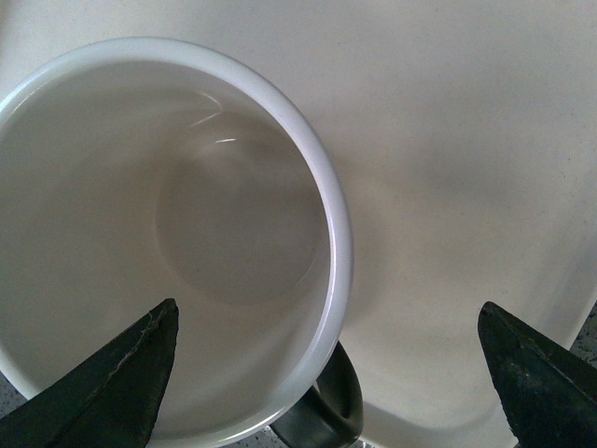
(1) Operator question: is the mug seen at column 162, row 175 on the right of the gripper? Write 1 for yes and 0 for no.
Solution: 0
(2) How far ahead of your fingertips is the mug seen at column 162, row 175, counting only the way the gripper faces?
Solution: Roughly 7.9 cm.
